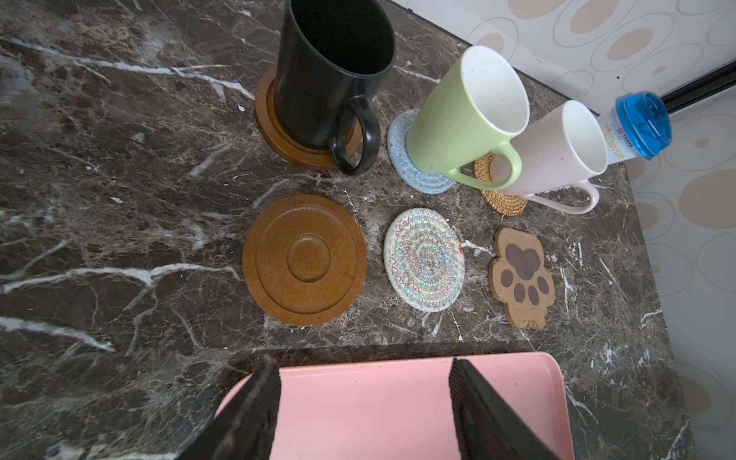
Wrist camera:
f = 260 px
(1) Of left or right, which half of the picture lacks the part of the brown disc coaster seen at column 510, row 205?
Solution: Left
(2) Where would the brown disc coaster seen at column 510, row 205 land, bottom or top, once the image is given a quarter-turn counterclockwise?
Solution: Top
